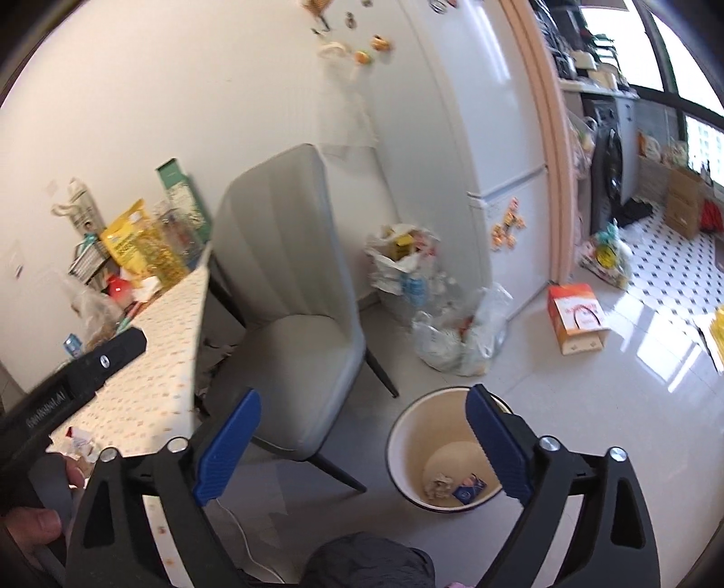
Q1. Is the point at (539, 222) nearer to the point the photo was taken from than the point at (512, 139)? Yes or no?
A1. No

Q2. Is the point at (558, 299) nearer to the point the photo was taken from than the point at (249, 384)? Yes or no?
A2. No

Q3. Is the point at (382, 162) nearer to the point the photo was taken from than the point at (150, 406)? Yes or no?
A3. No

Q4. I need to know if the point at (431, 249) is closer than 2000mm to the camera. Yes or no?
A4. Yes

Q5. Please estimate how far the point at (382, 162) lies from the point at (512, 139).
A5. 539mm

